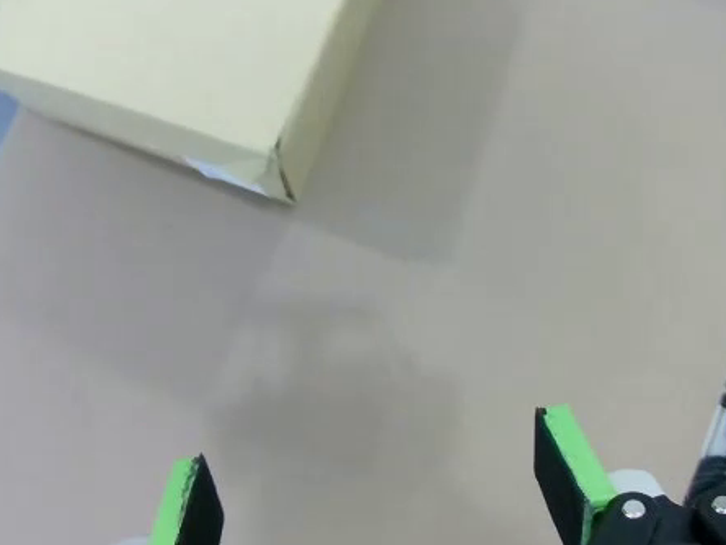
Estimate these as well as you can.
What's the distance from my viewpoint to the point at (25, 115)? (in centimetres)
around 40.5 cm

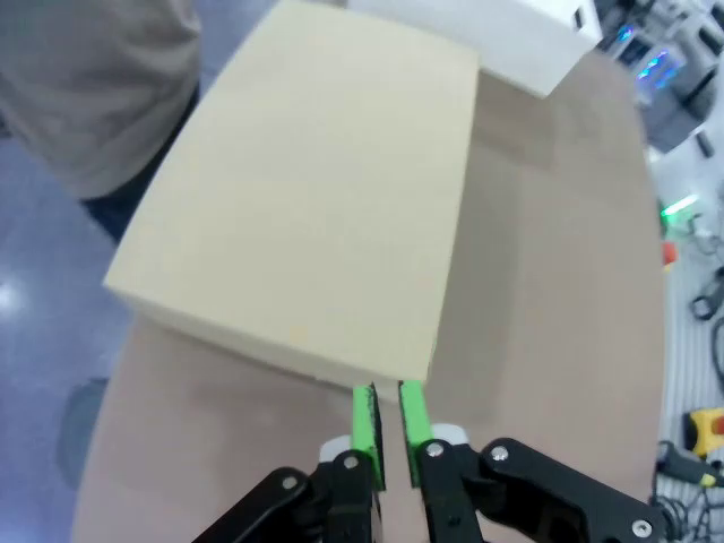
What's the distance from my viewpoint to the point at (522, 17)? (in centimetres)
around 42.6 cm

